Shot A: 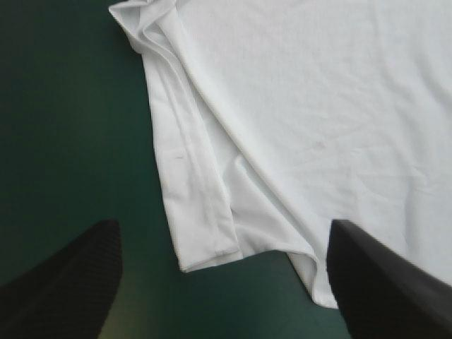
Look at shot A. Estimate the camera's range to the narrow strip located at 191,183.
Around 36.4 cm.
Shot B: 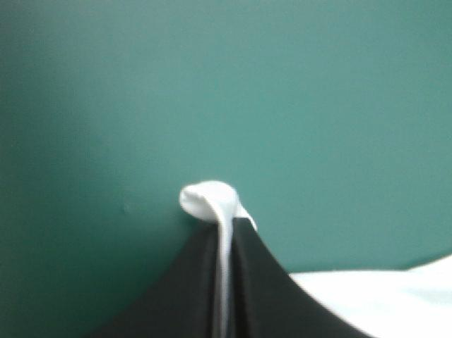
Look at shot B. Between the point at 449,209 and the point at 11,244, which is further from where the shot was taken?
It would be the point at 449,209.
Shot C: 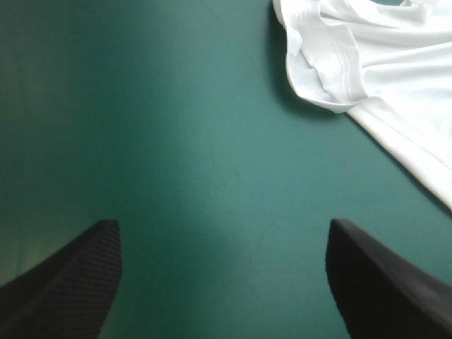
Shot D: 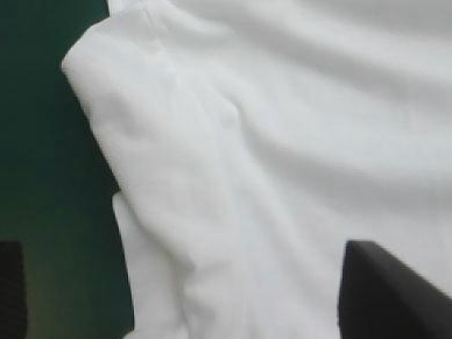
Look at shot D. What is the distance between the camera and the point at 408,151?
The point at 408,151 sits about 32.0 cm away.
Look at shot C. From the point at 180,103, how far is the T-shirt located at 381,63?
Around 22.8 cm, point to point.
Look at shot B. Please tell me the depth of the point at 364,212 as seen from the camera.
13.8 cm or so.
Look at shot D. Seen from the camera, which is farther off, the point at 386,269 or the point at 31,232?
It's the point at 31,232.
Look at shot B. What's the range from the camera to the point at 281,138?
Somewhere near 14.2 cm.
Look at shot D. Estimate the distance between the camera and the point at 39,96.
It's 32.6 cm away.
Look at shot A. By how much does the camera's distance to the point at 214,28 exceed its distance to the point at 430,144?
6.0 cm farther.
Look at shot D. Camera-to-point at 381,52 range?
Looks like 32.2 cm.
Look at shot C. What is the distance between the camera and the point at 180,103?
About 36.0 cm.
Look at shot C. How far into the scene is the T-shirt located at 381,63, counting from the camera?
The depth is 39.2 cm.
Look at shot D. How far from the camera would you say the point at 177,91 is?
Close to 31.5 cm.
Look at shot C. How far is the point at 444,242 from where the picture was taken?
34.7 cm or so.
